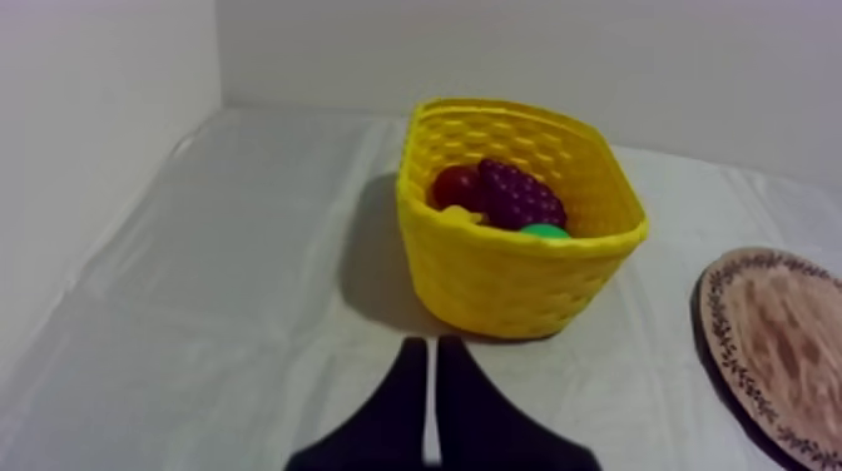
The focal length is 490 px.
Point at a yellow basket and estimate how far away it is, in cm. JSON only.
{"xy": [504, 283], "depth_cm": 31.9}
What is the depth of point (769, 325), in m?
0.385
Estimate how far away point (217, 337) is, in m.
0.366
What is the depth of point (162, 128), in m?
0.566
